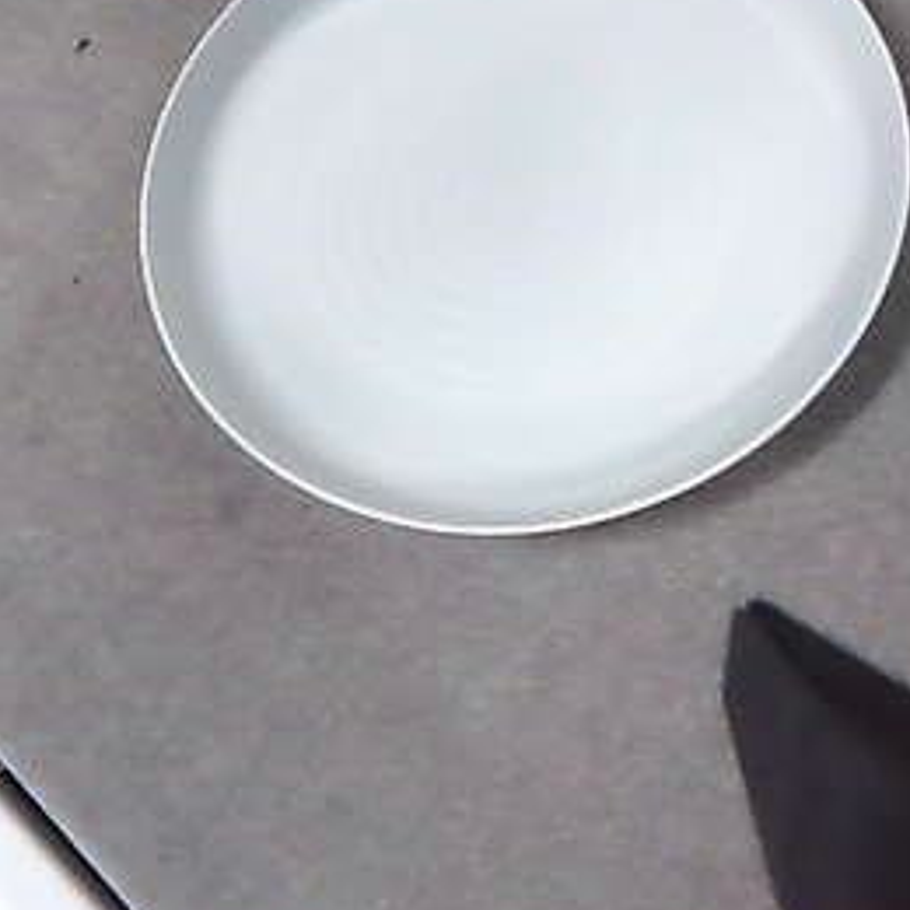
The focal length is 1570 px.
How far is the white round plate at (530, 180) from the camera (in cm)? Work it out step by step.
True size ≈ 18.3 cm
Edges: (145, 197), (908, 197)
Size in the image = 908 - 145 = 763 px
Distance = focal length · true size / size in the image = 1570 · 18.3 / 763 = 37.7 cm
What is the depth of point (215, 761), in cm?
36.0
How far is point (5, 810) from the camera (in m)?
0.371
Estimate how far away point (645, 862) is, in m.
0.325
